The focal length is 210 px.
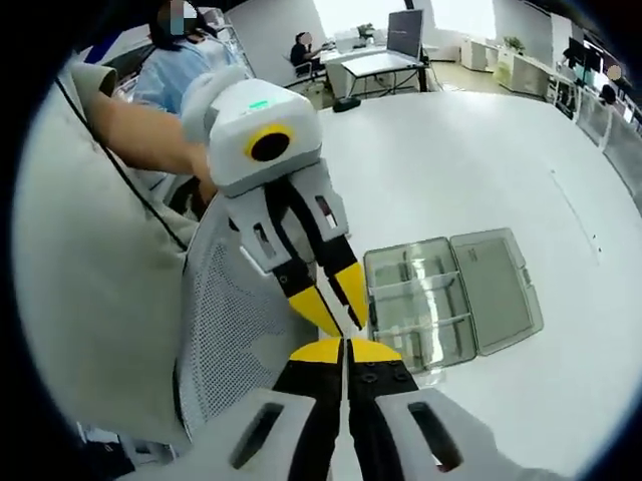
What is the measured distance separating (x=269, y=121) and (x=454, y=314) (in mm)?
290

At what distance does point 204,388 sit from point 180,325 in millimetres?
77

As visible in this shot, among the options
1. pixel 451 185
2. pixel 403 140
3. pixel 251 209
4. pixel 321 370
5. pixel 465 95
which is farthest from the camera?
pixel 465 95

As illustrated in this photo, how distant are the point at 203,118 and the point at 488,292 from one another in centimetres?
34.1

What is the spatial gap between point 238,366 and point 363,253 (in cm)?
24.7

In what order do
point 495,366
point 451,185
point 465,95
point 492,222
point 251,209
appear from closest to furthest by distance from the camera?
point 251,209, point 495,366, point 492,222, point 451,185, point 465,95

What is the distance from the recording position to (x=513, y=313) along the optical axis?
20.2 cm

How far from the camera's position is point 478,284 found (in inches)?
9.32

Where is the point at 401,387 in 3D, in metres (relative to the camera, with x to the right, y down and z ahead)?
(0.023, 0.051, 0.061)

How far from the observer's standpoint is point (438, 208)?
333 millimetres

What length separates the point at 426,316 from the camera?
0.255 m

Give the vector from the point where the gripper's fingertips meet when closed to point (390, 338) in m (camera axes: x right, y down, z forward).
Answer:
(0.059, 0.068, 0.126)

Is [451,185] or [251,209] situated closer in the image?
[251,209]

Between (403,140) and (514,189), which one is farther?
(403,140)

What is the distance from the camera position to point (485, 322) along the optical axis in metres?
0.212

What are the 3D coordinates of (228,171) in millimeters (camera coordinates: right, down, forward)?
(-63, -42, 106)

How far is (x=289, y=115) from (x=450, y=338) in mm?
291

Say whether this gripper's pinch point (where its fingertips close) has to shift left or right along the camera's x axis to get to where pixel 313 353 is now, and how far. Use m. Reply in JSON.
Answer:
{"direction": "left", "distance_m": 0.022}

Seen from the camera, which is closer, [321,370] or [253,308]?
[321,370]

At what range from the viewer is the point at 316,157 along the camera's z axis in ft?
0.470

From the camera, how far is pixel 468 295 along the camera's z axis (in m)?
0.234

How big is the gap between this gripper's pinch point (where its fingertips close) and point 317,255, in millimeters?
60

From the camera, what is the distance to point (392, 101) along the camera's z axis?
586 millimetres

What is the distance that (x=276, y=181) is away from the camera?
0.487 ft

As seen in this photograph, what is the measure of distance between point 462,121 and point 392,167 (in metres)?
0.311

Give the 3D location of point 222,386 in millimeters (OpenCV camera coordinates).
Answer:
(-135, 168, 182)

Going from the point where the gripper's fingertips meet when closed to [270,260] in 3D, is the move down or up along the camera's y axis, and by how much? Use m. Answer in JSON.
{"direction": "up", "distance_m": 0.045}
